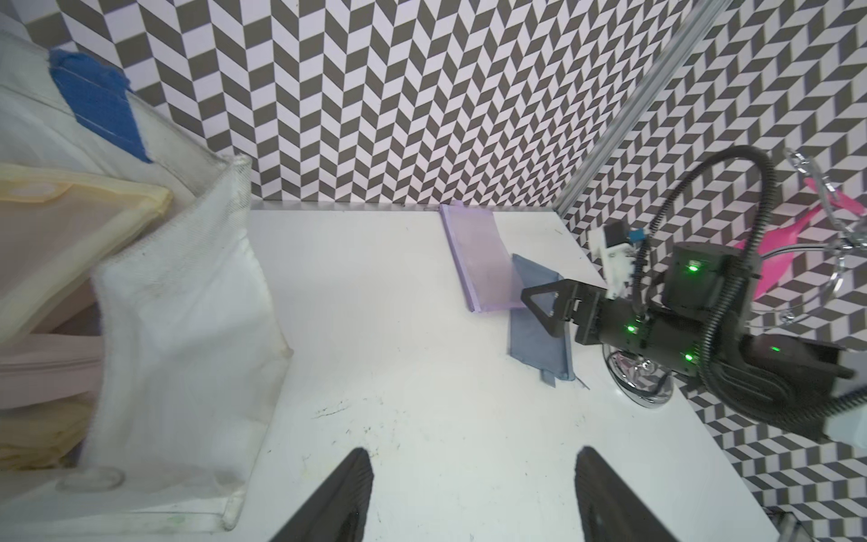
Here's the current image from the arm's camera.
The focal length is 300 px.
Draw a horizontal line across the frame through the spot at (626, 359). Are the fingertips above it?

no

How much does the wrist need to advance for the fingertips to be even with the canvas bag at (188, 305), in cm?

6.5

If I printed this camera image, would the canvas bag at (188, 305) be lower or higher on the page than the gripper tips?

higher

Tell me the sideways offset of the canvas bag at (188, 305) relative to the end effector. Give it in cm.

left: 12.7

